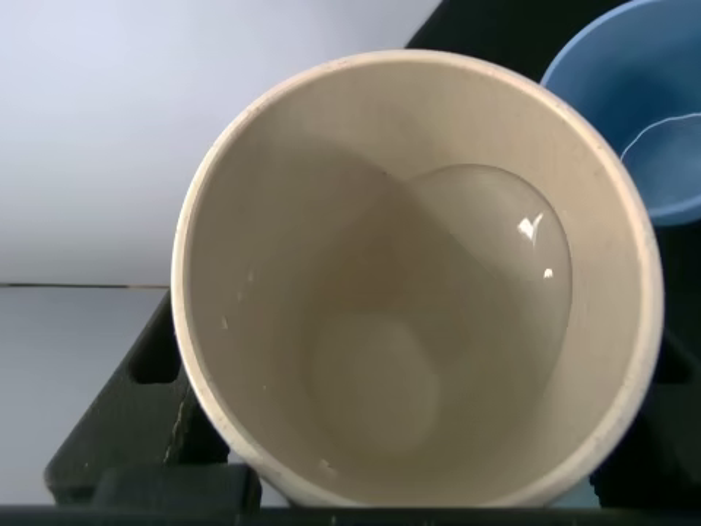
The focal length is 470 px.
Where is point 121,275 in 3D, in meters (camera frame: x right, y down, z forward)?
(-0.222, 0.012, 0.456)

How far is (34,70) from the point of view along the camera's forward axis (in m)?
0.283

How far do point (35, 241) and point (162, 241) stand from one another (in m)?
0.100

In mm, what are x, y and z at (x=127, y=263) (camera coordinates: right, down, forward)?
(-212, 1, 446)

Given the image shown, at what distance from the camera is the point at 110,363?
16.39 inches

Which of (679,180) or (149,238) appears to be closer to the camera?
(679,180)

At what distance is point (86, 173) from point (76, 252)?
9.3cm

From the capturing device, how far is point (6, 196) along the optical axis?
0.343 metres

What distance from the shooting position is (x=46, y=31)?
268 millimetres

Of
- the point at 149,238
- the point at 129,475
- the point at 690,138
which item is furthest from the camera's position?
the point at 149,238

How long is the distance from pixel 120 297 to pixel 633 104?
0.444 metres

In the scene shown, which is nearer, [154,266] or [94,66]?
[94,66]

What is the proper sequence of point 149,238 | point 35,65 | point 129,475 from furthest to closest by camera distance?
point 149,238
point 35,65
point 129,475

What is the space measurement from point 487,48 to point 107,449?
0.319 meters

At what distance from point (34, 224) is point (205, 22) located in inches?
8.48

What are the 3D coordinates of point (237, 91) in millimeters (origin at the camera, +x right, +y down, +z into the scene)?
(-82, -124, 339)

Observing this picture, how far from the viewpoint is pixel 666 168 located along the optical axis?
23.9cm

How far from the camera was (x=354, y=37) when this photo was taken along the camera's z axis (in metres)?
0.333

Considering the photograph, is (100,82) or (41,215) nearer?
(100,82)

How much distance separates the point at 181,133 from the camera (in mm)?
352

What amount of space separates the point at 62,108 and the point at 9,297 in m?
0.196

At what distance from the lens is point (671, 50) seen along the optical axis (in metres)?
0.183

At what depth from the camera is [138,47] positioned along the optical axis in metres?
0.292
